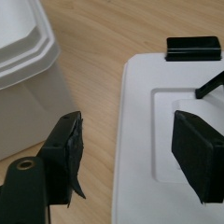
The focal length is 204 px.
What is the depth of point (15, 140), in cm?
22.3
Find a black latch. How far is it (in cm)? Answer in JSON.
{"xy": [193, 48], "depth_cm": 26.0}
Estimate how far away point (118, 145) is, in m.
0.219
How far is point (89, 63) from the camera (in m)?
0.317
